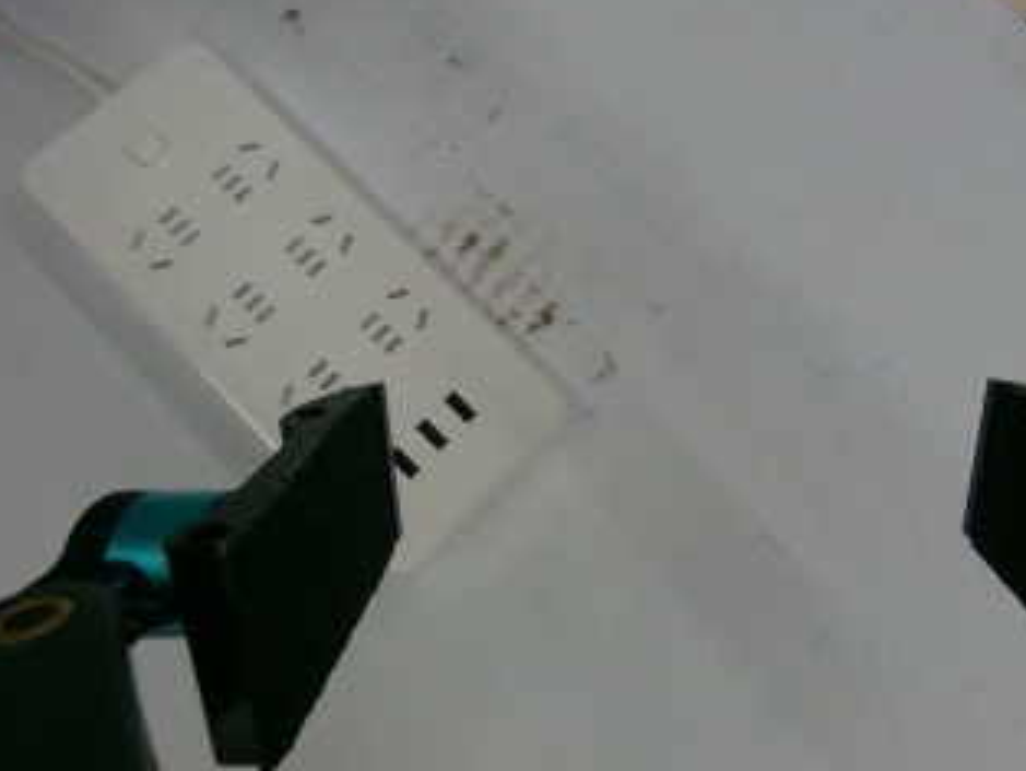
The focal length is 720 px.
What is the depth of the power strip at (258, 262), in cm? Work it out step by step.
Real size ≈ 20.9 cm
Endpoints: (102, 105), (486, 490)
Size in pixels = √((486 − 102)² + (490 − 105)²) = 544 px
Distance = focal length × real size ÷ size in pixels = 720 × 20.9 ÷ 544 = 27.7 cm
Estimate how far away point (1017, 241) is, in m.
0.309
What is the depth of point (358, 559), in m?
0.089
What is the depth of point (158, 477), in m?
0.273
